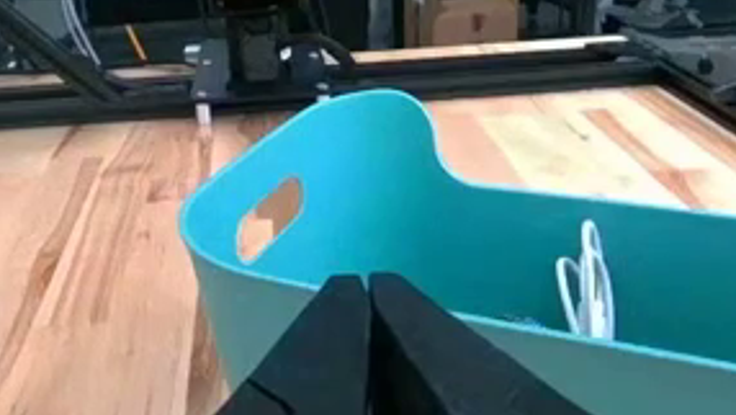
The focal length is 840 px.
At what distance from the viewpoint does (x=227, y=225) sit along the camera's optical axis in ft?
1.00

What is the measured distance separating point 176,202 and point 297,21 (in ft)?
0.82

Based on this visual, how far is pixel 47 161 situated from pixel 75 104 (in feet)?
0.32

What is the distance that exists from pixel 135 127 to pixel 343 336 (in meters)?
0.66

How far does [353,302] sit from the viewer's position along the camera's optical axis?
95 mm

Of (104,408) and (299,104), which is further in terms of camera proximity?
(299,104)

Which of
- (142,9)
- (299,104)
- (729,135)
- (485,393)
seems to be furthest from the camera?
(142,9)

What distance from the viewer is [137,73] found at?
83.6 cm

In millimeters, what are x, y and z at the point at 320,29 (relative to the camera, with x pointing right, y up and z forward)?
(-48, 174, 807)

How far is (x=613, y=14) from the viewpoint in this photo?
330.9 centimetres

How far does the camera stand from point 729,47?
362.6cm

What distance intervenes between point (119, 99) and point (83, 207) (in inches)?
7.17

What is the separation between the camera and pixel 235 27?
0.71 metres

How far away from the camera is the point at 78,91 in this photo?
71.4 centimetres

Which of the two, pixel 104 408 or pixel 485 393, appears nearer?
pixel 485 393

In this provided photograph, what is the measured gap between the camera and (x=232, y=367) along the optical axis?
0.894ft

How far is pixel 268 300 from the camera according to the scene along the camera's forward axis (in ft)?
0.81

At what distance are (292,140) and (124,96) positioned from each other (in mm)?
417

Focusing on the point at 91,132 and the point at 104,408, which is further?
the point at 91,132

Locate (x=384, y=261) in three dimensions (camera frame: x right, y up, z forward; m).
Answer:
(0.007, -0.026, 0.416)

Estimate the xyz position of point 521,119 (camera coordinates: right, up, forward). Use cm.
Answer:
(12.5, 7.3, 70.1)

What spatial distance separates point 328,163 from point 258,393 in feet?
1.00

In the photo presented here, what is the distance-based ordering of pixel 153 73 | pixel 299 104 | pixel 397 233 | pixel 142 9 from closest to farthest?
pixel 397 233
pixel 299 104
pixel 153 73
pixel 142 9
